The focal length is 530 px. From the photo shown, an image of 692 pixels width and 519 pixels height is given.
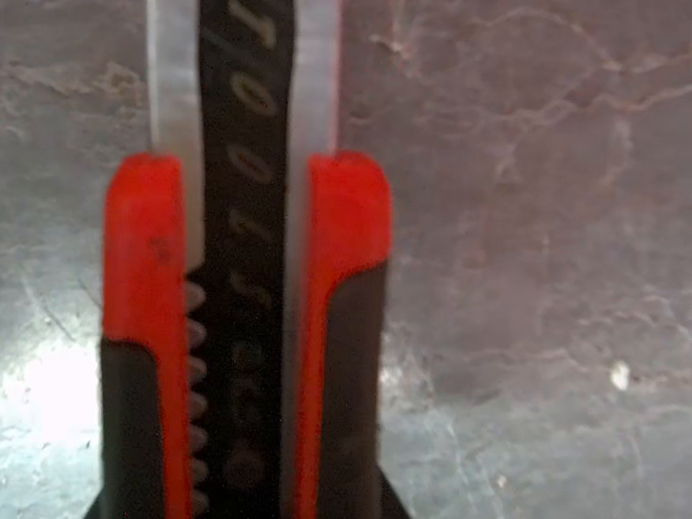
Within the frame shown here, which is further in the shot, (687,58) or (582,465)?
(582,465)

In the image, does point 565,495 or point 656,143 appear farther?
point 565,495

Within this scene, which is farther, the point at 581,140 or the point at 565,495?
the point at 565,495

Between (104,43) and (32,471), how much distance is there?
8.7 cm

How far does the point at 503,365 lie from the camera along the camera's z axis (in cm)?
12.3

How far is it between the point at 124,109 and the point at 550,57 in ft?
0.256

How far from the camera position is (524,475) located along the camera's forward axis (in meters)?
0.133

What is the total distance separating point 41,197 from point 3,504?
0.068m

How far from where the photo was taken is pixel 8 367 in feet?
0.335

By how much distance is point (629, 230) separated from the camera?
11.8 centimetres

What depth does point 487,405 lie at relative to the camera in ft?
0.413

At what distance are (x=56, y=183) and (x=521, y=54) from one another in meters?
0.089

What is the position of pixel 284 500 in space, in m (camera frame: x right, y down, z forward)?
(-0.008, 0.026, 0.067)

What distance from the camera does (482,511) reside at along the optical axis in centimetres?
13.5

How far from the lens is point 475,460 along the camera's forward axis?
130 millimetres

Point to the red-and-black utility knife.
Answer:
[246, 304]

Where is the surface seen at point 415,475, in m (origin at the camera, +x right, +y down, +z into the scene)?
(0.013, 0.043, 0.129)

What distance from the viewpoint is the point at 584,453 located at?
134mm
